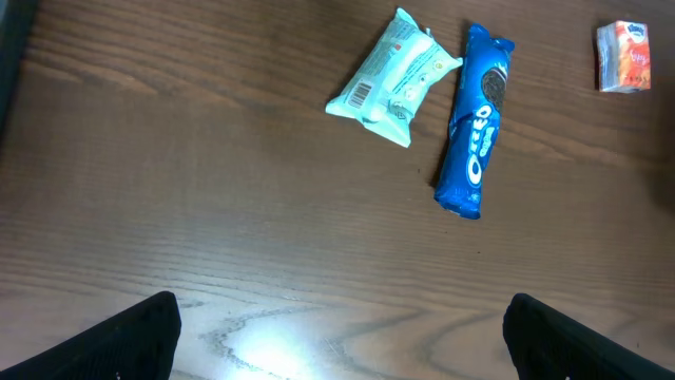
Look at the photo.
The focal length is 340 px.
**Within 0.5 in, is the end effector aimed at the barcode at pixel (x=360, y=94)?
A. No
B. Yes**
A

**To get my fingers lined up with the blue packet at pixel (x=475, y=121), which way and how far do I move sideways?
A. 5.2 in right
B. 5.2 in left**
A

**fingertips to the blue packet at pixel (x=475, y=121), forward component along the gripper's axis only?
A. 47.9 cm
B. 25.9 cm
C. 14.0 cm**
B

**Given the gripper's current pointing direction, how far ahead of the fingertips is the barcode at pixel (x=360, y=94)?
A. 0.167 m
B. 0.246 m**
B

